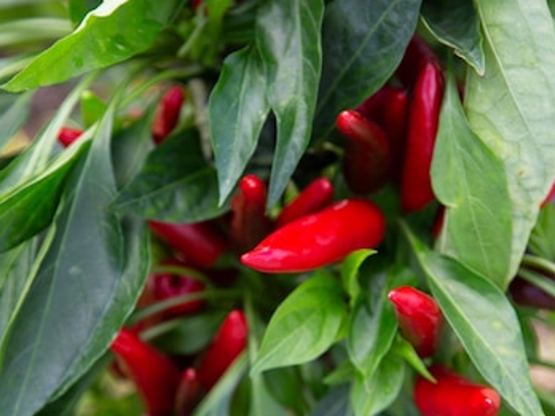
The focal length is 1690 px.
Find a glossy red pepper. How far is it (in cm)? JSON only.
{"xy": [421, 137], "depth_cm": 44.9}
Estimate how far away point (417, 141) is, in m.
0.452
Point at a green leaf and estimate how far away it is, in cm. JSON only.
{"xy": [517, 83], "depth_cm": 42.1}
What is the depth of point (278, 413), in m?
0.499
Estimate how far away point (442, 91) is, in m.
0.446
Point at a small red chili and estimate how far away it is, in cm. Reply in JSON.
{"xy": [319, 238], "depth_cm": 44.3}
